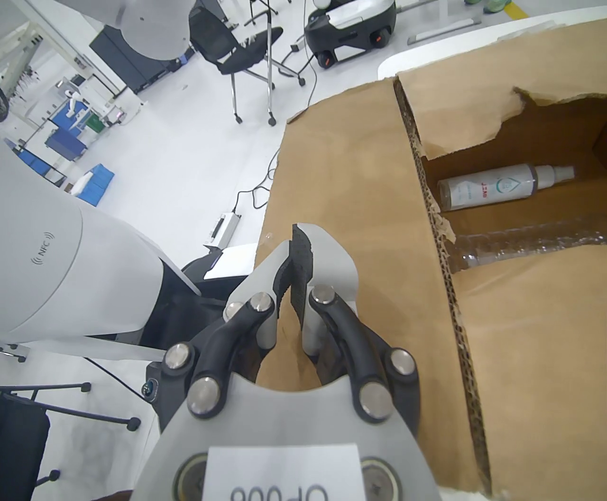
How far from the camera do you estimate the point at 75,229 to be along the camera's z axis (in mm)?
284

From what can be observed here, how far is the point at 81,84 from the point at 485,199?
6.537 m

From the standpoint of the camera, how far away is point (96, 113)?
423.7 centimetres

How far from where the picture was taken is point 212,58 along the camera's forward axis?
150.2 cm

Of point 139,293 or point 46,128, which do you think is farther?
point 46,128

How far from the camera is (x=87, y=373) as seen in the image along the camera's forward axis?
131.0cm

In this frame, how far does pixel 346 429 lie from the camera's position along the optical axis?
0.172 ft

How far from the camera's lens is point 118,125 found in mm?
4252

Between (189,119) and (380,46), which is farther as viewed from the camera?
(189,119)

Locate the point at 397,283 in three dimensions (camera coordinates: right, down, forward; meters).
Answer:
(0.055, 0.022, 0.119)

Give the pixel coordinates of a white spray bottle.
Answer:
(493, 187)

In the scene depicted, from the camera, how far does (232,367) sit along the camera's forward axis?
0.217 feet

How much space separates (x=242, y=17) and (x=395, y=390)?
4.933 metres

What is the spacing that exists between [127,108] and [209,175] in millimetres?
4195

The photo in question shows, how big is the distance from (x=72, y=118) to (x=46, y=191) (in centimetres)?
606.8

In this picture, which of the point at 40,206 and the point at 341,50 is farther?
the point at 341,50

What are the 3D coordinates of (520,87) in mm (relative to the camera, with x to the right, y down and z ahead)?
(158, -108, 139)

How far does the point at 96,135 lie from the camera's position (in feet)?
14.774
